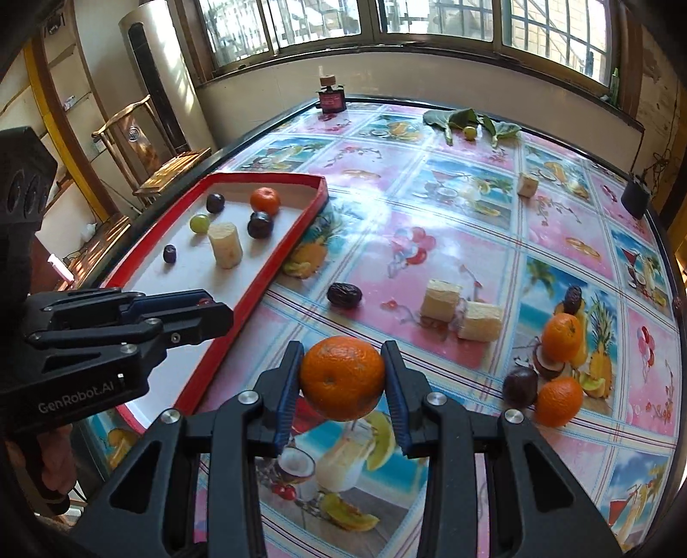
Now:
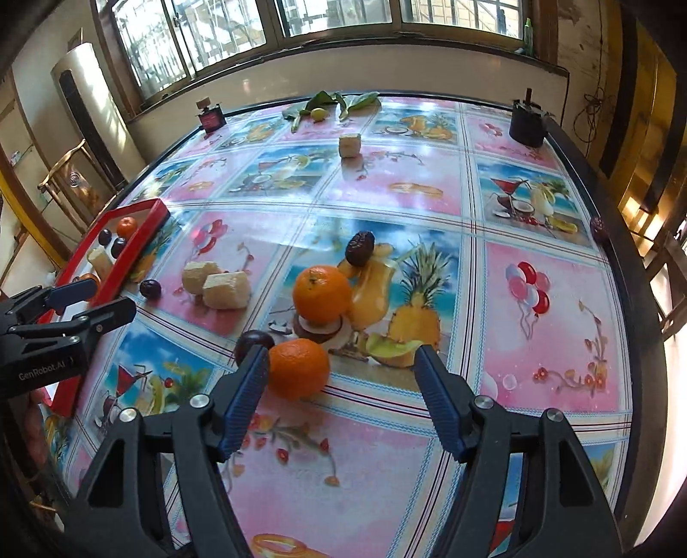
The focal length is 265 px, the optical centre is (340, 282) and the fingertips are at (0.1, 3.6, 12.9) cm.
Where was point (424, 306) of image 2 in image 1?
[604, 353]
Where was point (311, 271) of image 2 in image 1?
[570, 320]
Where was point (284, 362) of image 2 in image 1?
[565, 398]
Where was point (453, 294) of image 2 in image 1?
[616, 346]
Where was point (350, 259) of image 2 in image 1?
[568, 308]
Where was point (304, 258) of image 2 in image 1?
[528, 297]
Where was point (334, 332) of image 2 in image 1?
[561, 370]
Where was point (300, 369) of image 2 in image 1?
[572, 404]
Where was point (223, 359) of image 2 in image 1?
[474, 393]
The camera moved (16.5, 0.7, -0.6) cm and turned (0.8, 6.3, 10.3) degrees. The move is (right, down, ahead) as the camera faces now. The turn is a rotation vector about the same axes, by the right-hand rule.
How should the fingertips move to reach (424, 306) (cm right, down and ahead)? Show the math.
Match in image 1: (604, 353)
Lens distortion: too large to triangulate
Depth ≈ 16.3 cm
Right of the camera ≈ 5.4 cm
Down from the camera ≈ 1.5 cm
From the fingertips = (right, down, depth) - fingertips = (5.4, 1.5, 16.3) - (0.1, 3.6, 12.9) = (5.3, -2.1, 3.4) cm
Between the fingers? no
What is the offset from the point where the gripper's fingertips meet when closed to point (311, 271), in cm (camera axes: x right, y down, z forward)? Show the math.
Match in image 1: (570, 320)
Lens distortion: too large to triangulate
Depth ≈ 15.4 cm
Right of the camera = (x - centre x) * depth / focal length = (311 - 340) * 15.4 / 265 = -1.7 cm
Down from the camera = (y - centre y) * depth / focal length = (271 - 282) * 15.4 / 265 = -0.6 cm
From the fingertips = (right, down, depth) - fingertips = (-1.7, -0.6, 15.4) - (0.1, 3.6, 12.9) = (-1.8, -4.2, 2.5) cm
Between the fingers? no
